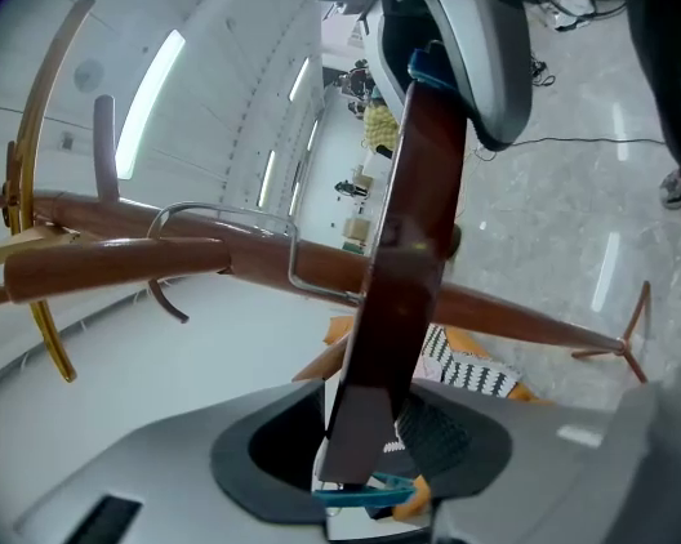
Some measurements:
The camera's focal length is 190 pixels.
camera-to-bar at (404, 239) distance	7.7 cm
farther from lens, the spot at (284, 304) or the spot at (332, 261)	the spot at (284, 304)
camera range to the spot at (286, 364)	134.0 cm
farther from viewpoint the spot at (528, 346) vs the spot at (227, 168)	the spot at (227, 168)
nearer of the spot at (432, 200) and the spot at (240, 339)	the spot at (432, 200)
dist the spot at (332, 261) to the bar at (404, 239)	4.4 cm
